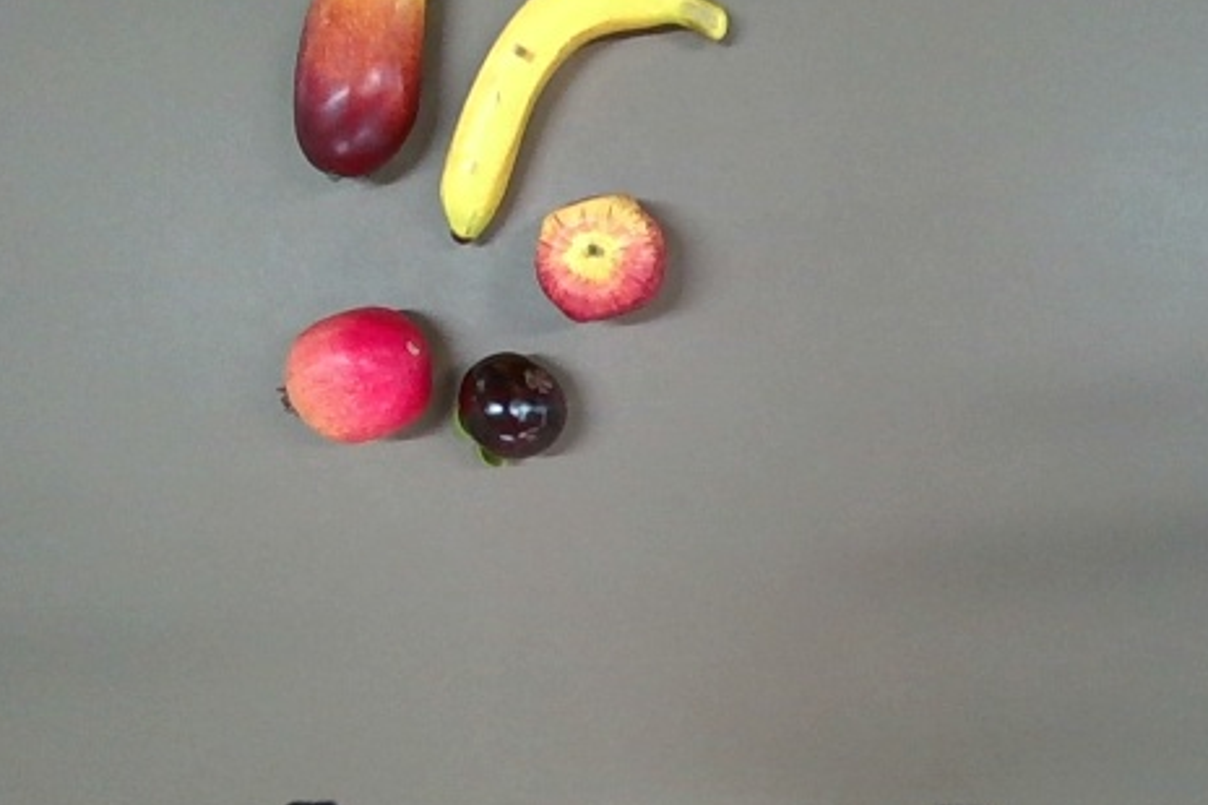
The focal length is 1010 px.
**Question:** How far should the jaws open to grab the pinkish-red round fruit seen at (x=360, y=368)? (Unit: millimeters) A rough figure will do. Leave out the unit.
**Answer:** 76

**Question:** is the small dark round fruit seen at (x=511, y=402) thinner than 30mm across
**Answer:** nope

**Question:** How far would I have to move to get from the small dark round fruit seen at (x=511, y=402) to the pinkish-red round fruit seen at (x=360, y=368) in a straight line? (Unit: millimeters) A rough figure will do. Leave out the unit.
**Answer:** 82

